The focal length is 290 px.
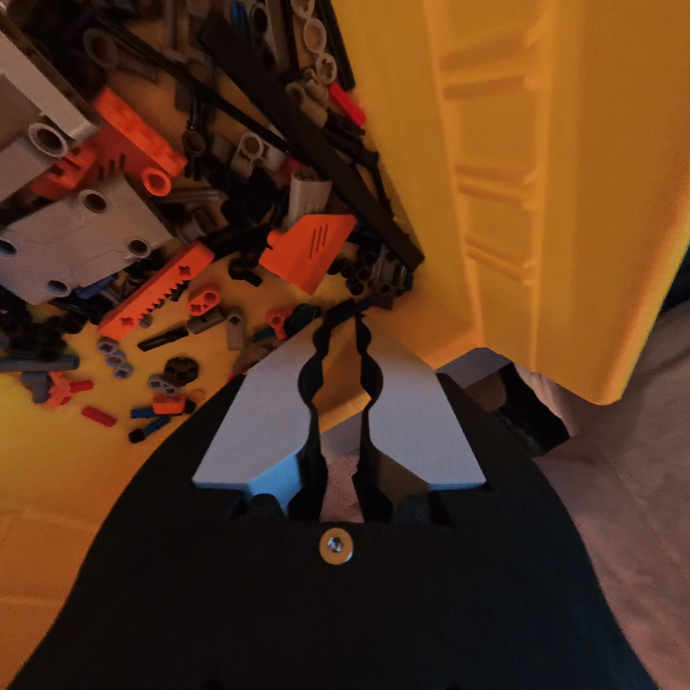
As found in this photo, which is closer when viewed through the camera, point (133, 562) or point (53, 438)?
point (133, 562)

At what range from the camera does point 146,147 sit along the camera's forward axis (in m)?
0.09

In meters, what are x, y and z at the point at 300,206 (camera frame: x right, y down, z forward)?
(-0.017, -0.052, 0.109)

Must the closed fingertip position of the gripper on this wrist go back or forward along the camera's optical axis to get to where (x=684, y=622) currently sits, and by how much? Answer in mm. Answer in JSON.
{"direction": "forward", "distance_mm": 37}

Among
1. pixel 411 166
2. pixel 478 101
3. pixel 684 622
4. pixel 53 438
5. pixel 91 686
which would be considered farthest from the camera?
pixel 684 622

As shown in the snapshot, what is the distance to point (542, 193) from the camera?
6.5cm

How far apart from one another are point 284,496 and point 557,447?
0.33 metres

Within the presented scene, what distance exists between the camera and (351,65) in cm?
9.7

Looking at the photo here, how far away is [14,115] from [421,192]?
0.380 feet

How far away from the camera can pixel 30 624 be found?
101mm

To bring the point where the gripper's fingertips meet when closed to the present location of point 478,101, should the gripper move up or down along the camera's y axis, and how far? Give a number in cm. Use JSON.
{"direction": "up", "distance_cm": 4.0}

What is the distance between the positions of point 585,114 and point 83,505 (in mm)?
209

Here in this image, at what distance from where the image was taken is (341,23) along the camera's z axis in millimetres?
89

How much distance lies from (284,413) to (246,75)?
0.10m

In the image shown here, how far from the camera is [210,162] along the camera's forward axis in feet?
0.32

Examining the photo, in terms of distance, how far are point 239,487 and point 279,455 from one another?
0.42 inches

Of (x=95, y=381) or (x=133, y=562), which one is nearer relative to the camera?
(x=133, y=562)

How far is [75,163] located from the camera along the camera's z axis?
8.6 centimetres

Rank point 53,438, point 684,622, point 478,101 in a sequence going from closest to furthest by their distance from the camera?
point 478,101, point 53,438, point 684,622

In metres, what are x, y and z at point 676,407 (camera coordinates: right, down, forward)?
(0.272, 0.051, 0.237)

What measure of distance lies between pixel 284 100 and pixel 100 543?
12.0 centimetres

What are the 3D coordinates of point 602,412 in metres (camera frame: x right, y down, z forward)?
(0.254, 0.066, 0.285)

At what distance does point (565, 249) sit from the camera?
69 mm

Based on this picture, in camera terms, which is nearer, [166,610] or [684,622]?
[166,610]

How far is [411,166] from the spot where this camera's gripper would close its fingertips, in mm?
74

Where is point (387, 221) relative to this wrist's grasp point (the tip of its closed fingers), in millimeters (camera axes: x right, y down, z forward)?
(18, -36, -34)

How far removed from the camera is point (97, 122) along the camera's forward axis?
0.253ft
